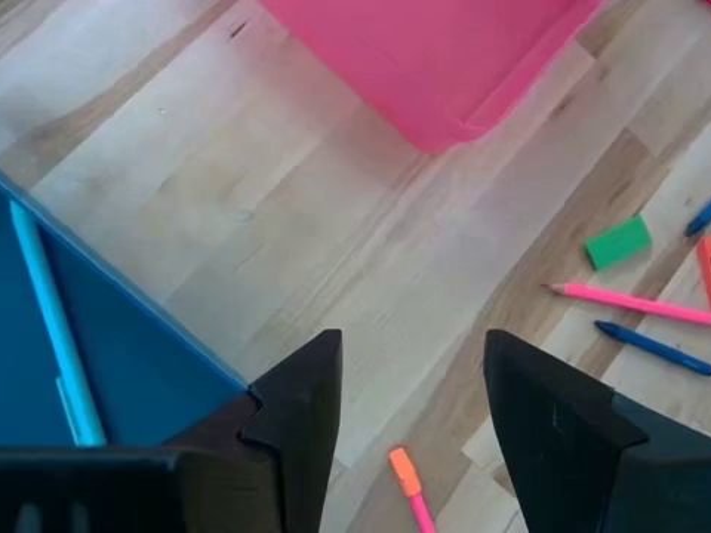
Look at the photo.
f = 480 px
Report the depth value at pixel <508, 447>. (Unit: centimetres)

8.9

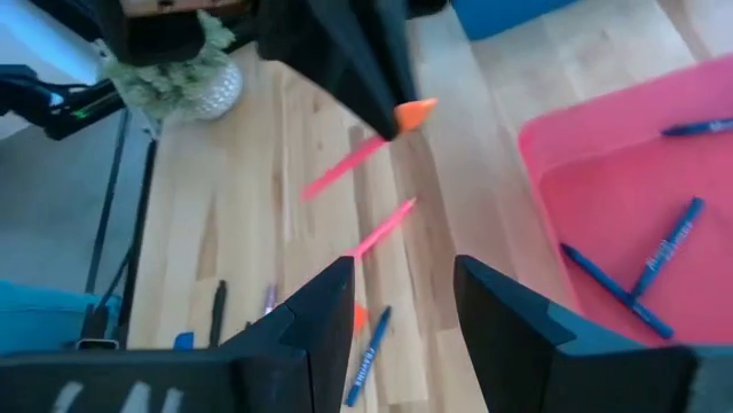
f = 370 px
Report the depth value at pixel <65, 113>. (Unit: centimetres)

68.1

